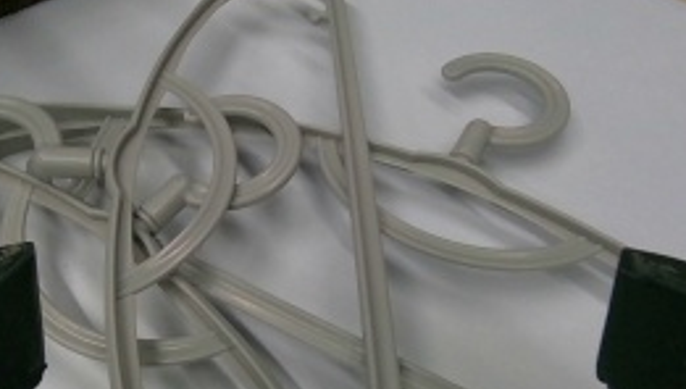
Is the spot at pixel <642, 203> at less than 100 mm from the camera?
No
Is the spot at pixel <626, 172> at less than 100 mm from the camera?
No
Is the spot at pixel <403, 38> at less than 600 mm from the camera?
Yes
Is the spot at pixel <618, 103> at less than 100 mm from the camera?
No
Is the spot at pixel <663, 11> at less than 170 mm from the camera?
No
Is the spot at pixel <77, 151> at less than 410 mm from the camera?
Yes
